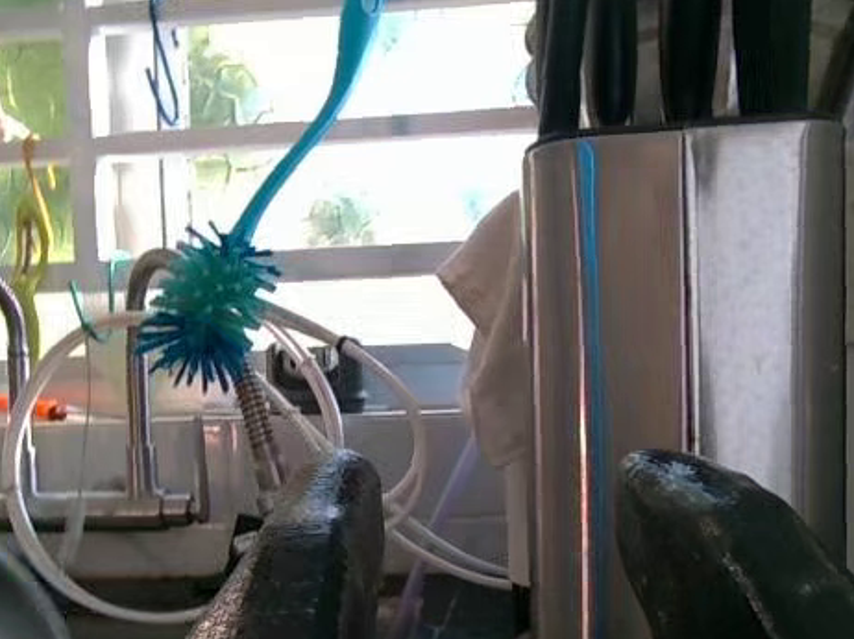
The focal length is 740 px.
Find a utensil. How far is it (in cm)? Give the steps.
Position in the image: (686, 19)
Edge pixels: (660, 57), (716, 57)
Apparent size = 716 - 660 = 56 px
Actual size ≈ 2.1 cm
Depth = focal length * actual size / apparent size = 740 * 2.1 / 56 = 27.8 cm
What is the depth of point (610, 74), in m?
0.306
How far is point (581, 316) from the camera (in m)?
0.261
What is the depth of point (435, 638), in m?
0.450
